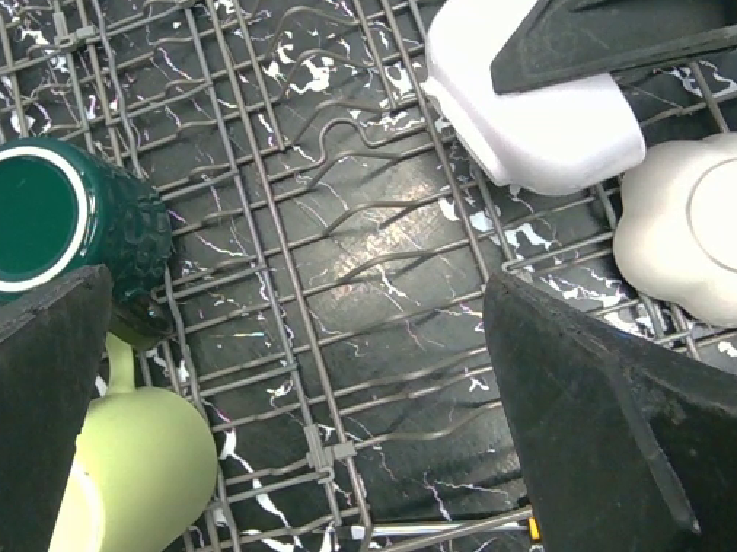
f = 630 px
the dark green mug @ (56, 225) L-R distance from jaws:
Left: 11.3cm
side offset from the fingertips to the pale yellow-green mug @ (137, 465):
Left: 6.9cm
remaining stroke from fingertips to the dark green mug @ (56, 225):
9.8cm
